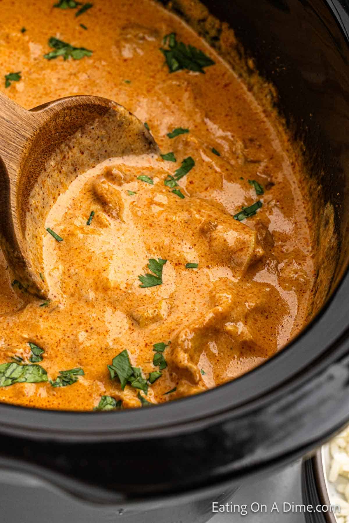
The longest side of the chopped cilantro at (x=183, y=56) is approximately 29 mm.
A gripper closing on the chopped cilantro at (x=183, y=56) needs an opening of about 16 mm.
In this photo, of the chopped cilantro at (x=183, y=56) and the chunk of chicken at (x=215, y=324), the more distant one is the chopped cilantro.
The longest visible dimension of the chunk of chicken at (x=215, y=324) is 54 mm.
